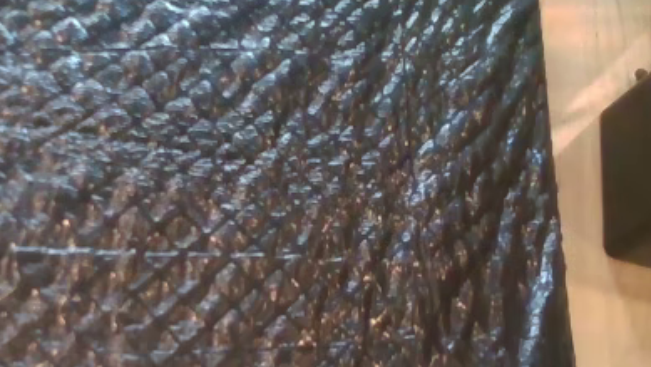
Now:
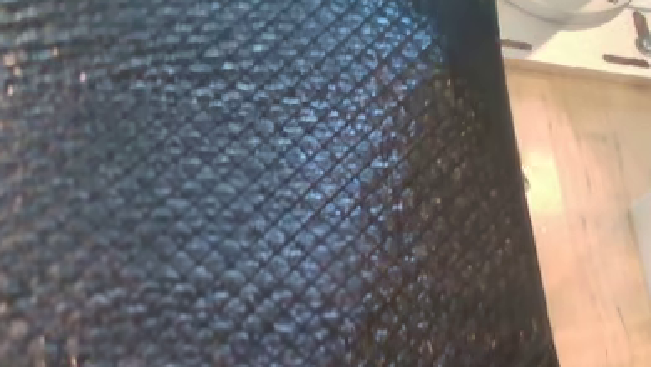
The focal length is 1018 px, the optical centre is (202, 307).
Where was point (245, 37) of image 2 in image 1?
out of view
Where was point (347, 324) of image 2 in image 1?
out of view
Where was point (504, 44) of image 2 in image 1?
out of view
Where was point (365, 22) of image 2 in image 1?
out of view
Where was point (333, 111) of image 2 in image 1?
out of view
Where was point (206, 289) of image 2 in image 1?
out of view
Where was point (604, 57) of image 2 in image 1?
out of view
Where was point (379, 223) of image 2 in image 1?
out of view
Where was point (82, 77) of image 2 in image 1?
out of view
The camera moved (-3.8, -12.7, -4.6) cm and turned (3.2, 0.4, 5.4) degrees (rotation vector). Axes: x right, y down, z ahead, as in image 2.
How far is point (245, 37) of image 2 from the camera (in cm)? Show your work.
In image 1: out of view, so can't triangulate
Depth ≈ 42.6 cm
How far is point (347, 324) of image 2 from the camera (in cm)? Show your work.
In image 1: out of view, so can't triangulate
Depth ≈ 37.2 cm
